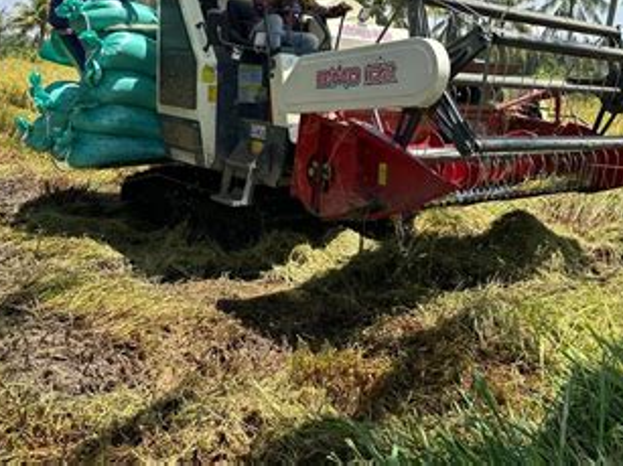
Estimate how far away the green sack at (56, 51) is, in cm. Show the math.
Edge pixels: (38, 54), (75, 54)
Physical size: about 31.4 cm
Size in the image = 75 - 38 = 37 px
Focal length: about 860 px
Distance from the camera = focal length * physical size / size in the image = 860 * 31.4 / 37 = 729.8 cm
